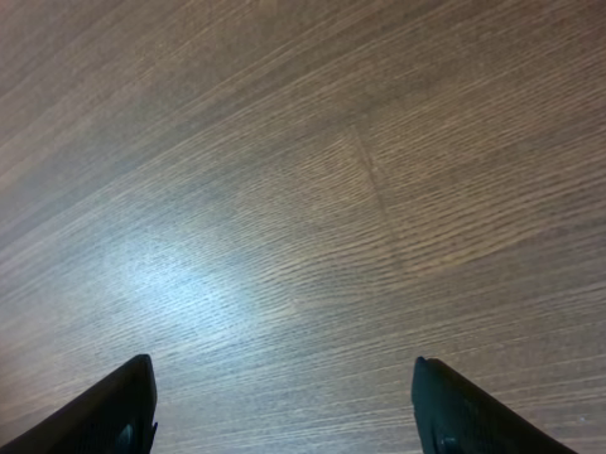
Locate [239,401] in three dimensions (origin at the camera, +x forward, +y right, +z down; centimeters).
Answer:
(28.3, -4.4, 12.2)

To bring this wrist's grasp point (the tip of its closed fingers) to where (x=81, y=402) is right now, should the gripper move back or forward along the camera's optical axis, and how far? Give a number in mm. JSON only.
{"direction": "back", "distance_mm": 28}

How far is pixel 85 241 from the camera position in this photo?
1.106ft

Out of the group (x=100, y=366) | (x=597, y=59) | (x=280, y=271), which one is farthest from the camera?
(x=100, y=366)

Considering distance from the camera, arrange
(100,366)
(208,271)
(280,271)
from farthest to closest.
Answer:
(100,366) → (208,271) → (280,271)

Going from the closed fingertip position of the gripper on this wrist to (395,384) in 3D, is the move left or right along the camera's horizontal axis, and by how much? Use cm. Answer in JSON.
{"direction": "right", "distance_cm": 5.8}

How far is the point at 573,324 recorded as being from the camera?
8.40 inches

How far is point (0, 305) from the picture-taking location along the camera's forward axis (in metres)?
0.377

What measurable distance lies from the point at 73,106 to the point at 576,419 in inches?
16.29

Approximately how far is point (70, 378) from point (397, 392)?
0.275 meters

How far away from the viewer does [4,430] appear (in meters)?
0.373

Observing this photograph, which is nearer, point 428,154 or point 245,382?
point 428,154

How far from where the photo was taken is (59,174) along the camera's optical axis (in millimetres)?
348

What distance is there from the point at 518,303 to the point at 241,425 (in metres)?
0.195

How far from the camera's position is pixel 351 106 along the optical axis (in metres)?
0.256

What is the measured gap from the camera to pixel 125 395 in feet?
0.248

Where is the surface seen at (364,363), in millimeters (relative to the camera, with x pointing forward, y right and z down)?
(252, 37, 84)

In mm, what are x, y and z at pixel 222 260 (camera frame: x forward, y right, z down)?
(289, -57, 24)

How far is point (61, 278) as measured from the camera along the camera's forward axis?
0.347 meters

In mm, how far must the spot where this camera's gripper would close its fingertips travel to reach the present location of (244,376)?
203

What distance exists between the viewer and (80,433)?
60 mm

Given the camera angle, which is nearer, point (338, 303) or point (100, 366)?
point (338, 303)

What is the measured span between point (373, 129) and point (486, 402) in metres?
0.202

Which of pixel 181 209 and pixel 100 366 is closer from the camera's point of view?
pixel 181 209

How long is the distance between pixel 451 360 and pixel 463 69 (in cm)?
16.5

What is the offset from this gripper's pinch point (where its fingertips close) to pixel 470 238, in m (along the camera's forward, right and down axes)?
(0.136, 0.096, -0.028)

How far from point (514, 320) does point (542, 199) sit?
0.218 ft
